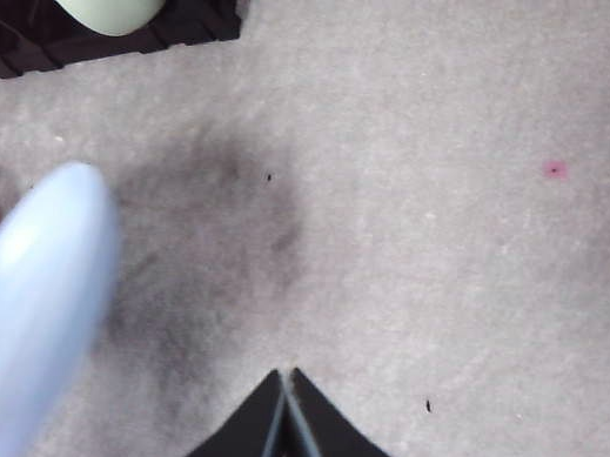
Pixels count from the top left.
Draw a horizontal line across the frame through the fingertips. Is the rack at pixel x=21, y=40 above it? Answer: Yes.
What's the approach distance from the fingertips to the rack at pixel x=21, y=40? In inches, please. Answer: Roughly 13.2 inches.
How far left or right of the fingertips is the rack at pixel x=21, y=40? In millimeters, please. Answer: Estimate: 204 millimeters left.
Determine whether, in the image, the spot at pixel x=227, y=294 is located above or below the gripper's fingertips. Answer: In the image, the spot at pixel x=227, y=294 is above the gripper's fingertips.
